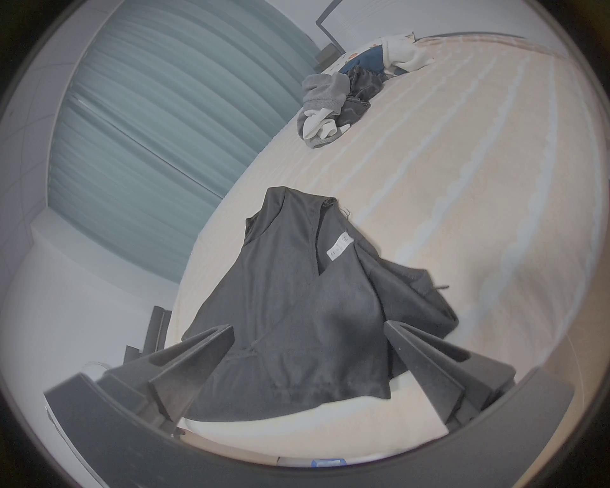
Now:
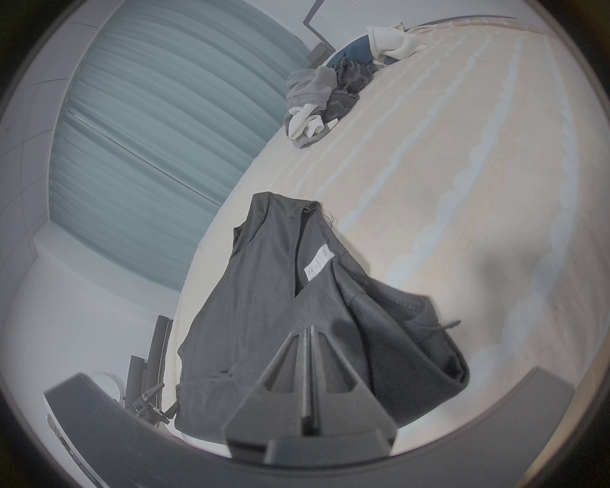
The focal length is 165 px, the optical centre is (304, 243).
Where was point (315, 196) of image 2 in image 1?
[331, 192]
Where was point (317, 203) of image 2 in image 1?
[335, 199]
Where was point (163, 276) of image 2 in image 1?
[160, 266]
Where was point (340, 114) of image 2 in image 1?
[352, 120]
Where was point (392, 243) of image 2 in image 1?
[398, 232]
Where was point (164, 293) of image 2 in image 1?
[160, 283]
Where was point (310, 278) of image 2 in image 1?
[333, 259]
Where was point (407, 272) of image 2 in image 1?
[409, 253]
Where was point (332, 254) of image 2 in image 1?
[352, 240]
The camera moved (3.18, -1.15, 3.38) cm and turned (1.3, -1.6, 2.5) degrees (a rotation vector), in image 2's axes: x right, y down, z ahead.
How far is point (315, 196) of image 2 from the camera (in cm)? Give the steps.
Match in image 1: (331, 192)
Lens distortion: small
Corrected for the turn = (331, 192) rotated by (-1.3, 1.6, -2.5) degrees = (333, 195)
Parallax in x = 333 − 315 = 18 px
Pixels from centre = 333 − 304 = 29 px
Depth = (focal length × move right − pixels from centre × move ahead) ÷ parallax = (165 × 3.18 − 29 × 3.38) ÷ 18 = (524.7 − 98.02) ÷ 18 = 426.68 ÷ 18 = 23.7 cm
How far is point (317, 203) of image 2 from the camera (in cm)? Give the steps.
Match in image 1: (335, 199)
Lens distortion: small
Corrected for the turn = (335, 199) rotated by (-1.3, 1.6, -2.5) degrees = (338, 201)
Parallax in x = 338 − 317 = 21 px
Pixels from centre = 338 − 304 = 34 px
Depth = (focal length × move right − pixels from centre × move ahead) ÷ parallax = (165 × 3.18 − 34 × 3.38) ÷ 21 = (524.7 − 114.92) ÷ 21 = 409.78 ÷ 21 = 19.5 cm
